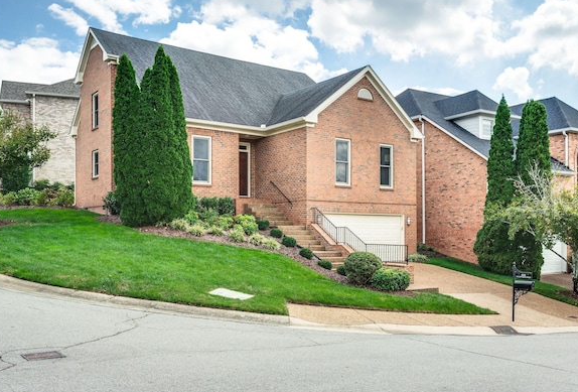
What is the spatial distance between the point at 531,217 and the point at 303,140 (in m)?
8.87

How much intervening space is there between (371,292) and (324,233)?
6.47m

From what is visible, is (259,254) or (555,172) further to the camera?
(555,172)

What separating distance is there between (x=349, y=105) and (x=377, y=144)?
7.19 feet

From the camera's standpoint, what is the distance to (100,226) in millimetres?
19080

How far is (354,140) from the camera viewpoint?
23887mm

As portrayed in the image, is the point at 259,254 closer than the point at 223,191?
Yes

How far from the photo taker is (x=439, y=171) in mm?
28738

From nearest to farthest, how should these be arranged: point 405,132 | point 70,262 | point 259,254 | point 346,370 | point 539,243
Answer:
1. point 346,370
2. point 70,262
3. point 259,254
4. point 539,243
5. point 405,132

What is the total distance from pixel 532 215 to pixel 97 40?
18.4m

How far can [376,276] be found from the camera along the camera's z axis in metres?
16.1

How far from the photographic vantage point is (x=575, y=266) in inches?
795

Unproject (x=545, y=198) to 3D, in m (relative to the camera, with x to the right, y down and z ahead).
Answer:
(8.36, 0.06, 18.59)

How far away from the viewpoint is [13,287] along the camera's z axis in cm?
1200

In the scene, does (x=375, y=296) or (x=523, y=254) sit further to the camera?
(x=523, y=254)

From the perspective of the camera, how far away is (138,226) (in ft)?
63.8

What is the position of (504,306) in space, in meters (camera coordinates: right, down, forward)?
(6.33, 3.24, 16.69)

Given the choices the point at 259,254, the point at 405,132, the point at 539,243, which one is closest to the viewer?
the point at 259,254

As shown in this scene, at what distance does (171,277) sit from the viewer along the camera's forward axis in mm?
13135

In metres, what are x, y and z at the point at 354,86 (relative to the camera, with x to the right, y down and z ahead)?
(2.79, -4.65, 23.91)

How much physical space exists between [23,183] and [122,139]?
16062 mm

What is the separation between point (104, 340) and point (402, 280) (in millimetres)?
9777

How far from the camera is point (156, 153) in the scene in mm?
19284
